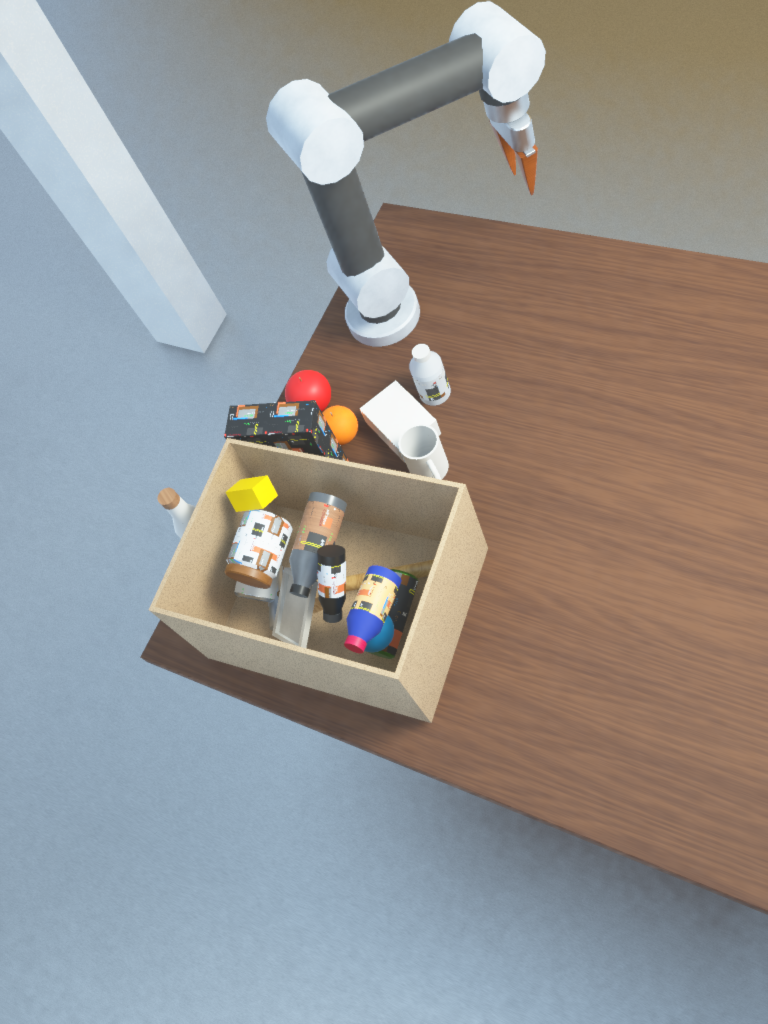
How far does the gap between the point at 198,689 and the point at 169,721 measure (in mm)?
108

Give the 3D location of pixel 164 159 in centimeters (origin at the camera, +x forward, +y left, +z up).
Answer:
(353.1, 80.0, 128.5)

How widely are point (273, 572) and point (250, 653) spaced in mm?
127

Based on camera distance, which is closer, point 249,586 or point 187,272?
point 249,586

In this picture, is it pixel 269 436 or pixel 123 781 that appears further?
pixel 123 781

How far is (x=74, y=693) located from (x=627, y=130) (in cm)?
236.8

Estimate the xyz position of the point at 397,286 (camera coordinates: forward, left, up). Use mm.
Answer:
(1722, -24, 401)

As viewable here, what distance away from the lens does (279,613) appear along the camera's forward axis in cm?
156.7

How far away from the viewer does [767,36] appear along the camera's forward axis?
308.4 centimetres

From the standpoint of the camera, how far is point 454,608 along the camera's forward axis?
4.810 feet

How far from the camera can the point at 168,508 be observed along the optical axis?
150.2cm

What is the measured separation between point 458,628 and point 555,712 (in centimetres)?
19.5

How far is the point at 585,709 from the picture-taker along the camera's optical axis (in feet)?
4.674

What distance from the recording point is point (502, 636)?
1.507 metres

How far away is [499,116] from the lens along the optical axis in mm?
1606

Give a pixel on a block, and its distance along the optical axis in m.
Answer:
[251,493], 1.484 m

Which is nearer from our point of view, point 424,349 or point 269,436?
point 269,436

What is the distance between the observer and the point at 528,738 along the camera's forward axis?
4.677ft

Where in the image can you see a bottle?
[314,537]
